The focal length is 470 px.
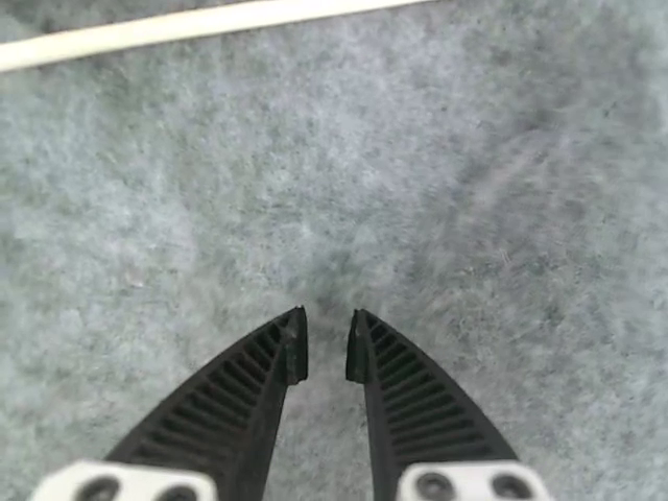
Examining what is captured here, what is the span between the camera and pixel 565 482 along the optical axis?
0.151m

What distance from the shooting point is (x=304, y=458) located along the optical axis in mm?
134

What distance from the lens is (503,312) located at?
0.140 m

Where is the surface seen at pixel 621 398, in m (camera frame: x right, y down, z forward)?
(0.088, 0.047, 0.150)

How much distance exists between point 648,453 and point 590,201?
0.086 m

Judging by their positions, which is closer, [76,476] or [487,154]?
[76,476]

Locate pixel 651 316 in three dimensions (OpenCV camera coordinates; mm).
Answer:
(96, 20, 147)

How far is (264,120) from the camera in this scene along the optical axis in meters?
0.125

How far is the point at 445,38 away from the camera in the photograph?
130mm

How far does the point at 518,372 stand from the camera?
143 mm

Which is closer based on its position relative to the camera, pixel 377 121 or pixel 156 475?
pixel 156 475

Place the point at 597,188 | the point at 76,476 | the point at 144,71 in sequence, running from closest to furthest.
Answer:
the point at 76,476
the point at 144,71
the point at 597,188

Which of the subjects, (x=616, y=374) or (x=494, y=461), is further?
(x=616, y=374)

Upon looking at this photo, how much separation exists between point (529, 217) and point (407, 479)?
0.297 ft

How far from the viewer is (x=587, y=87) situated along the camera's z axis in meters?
0.135

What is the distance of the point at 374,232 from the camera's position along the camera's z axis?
13.2cm

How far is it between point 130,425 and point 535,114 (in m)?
0.143

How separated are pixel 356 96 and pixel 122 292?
0.081m

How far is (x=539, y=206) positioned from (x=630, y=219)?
3.0cm

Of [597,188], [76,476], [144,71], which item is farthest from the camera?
[597,188]

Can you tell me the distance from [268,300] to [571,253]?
3.56 inches

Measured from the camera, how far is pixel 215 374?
0.099m

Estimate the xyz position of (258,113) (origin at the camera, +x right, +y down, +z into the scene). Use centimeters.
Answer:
(-2.3, -3.7, 12.5)
